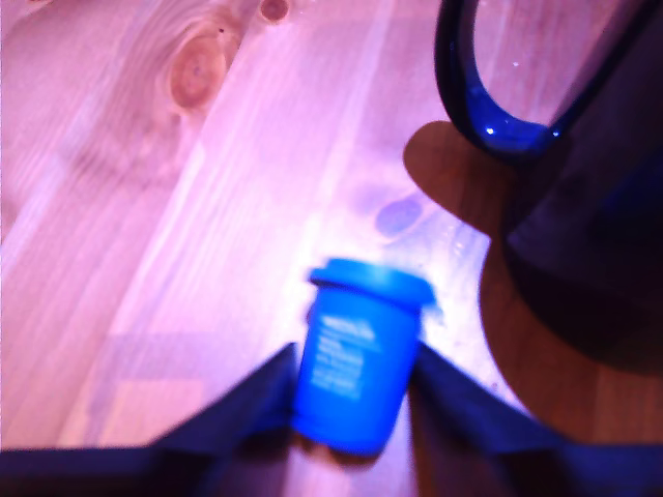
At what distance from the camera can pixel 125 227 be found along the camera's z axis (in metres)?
0.15

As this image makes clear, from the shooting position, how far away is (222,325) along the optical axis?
0.14 meters

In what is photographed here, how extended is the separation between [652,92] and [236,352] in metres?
0.12

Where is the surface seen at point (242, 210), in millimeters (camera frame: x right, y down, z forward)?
(-29, -13, 155)

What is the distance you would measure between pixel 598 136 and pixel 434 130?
0.244 feet

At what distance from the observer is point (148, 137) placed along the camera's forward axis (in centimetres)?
16.6

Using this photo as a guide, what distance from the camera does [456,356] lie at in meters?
0.14

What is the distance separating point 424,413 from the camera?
113 millimetres

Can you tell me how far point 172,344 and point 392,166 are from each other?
9.0 cm

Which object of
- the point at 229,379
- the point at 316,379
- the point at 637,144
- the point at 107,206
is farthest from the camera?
the point at 107,206

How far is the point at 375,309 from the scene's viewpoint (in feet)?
0.34

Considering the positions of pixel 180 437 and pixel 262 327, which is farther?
pixel 262 327

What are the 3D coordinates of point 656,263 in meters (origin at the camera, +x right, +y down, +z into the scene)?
(0.064, 0.003, 0.093)

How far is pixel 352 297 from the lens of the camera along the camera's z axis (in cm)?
10.6

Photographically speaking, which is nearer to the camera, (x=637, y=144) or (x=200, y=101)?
(x=637, y=144)

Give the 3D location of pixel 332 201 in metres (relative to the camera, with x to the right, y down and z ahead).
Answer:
(0.001, -0.016, 0.155)

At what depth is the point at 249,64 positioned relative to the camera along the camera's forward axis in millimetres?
177

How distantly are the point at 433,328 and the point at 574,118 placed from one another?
0.07m

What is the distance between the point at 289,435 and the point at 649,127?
3.98 inches

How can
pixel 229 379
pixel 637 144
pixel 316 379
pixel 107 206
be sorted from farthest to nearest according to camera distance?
1. pixel 107 206
2. pixel 229 379
3. pixel 316 379
4. pixel 637 144

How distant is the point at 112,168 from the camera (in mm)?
162

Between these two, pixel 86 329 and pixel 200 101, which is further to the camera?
pixel 200 101

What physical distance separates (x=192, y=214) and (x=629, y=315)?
0.13 metres
